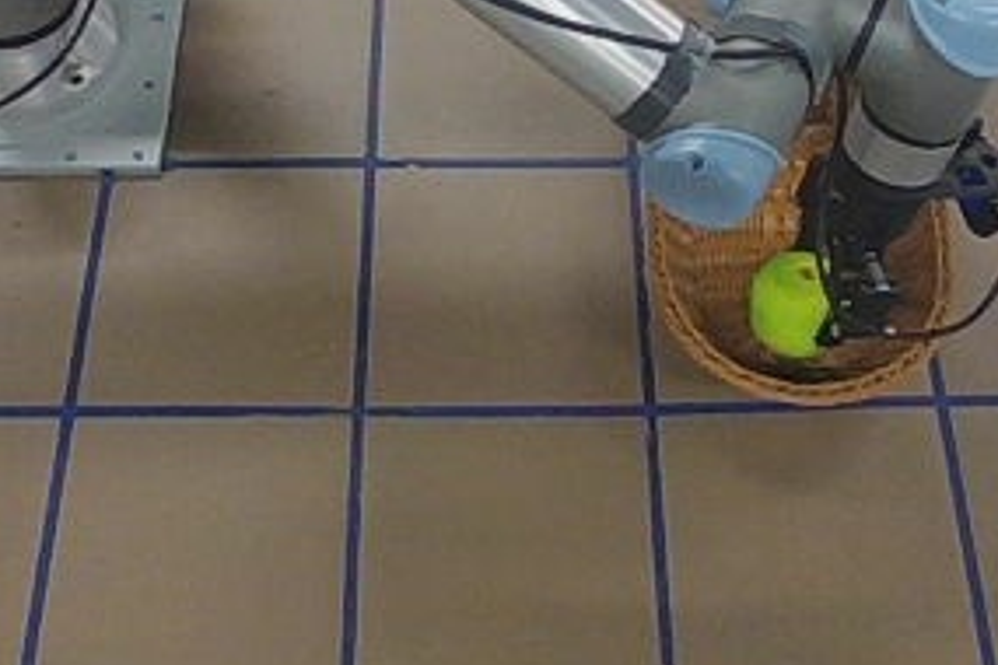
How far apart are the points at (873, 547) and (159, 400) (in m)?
0.586
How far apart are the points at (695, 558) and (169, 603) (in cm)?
40.6
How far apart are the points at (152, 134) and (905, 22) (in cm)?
68.5
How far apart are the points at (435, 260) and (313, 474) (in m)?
0.215
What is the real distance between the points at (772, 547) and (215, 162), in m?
0.593
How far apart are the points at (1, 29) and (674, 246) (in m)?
0.597
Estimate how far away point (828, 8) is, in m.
0.820
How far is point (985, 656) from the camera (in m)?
0.965
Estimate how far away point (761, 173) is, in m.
0.770
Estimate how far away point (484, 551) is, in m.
1.007
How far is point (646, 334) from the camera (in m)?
1.096
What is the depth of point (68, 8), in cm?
112.5
